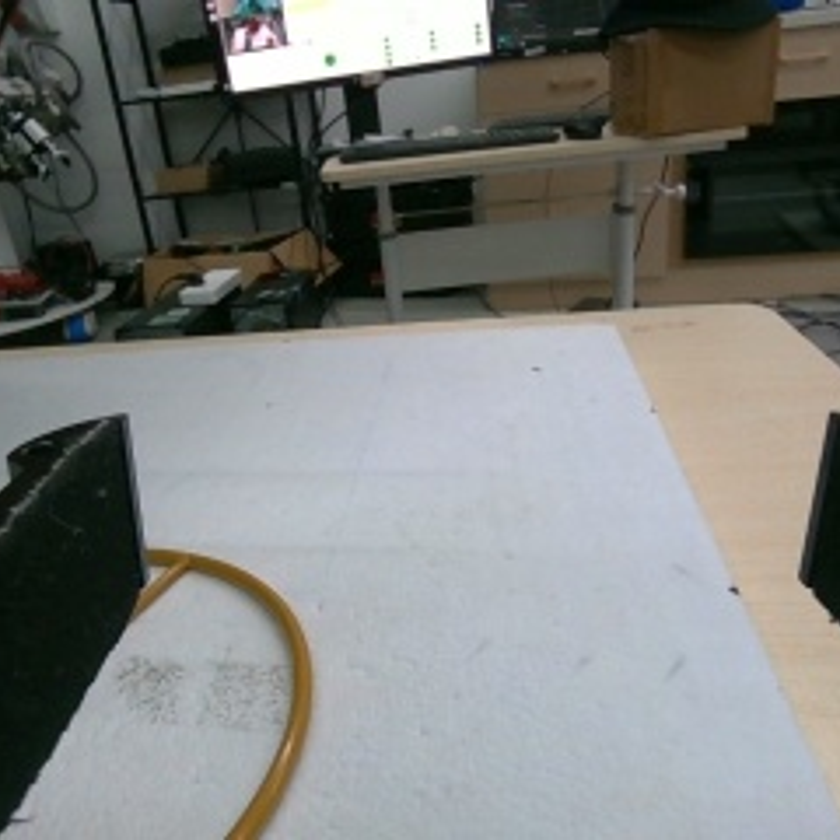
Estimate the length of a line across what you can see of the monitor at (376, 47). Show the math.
True size ≈ 59.4 cm
Edge pixels: (222, 47), (488, 47)
Size in pixels = 488 − 222 = 266 px
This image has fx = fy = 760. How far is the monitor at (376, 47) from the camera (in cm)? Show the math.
Distance from the camera = focal length × true size ÷ size in pixels = 760 × 59.4 ÷ 266 = 169.7 cm
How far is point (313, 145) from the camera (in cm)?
327.6
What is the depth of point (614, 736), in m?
0.184
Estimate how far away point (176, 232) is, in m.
3.460
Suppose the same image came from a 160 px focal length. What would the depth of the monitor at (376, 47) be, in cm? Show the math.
Distance from the camera = focal length × true size ÷ size in pixels = 160 × 59.4 ÷ 266 = 35.7 cm
